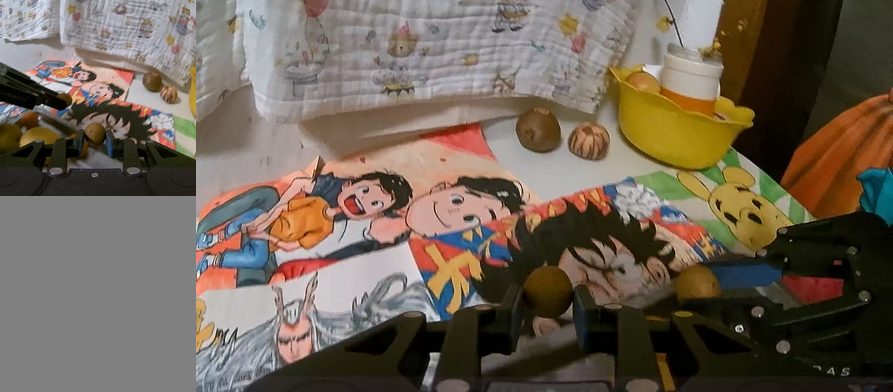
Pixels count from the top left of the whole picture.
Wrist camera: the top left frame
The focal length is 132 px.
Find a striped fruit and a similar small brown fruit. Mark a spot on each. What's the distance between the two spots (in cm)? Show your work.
Striped fruit: pixel (168, 94), depth ≈ 30.8 cm
Similar small brown fruit: pixel (95, 134), depth ≈ 13.1 cm
Difference across the image ≈ 20.1 cm
Depth difference = 30.8 − 13.1 = 17.7 cm
Total distance = √(difference across the image² + depth difference²) = √(20.1² + 17.7²) = 26.8 cm
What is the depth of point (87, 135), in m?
0.133
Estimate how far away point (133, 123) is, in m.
0.258
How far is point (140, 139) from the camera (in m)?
0.226
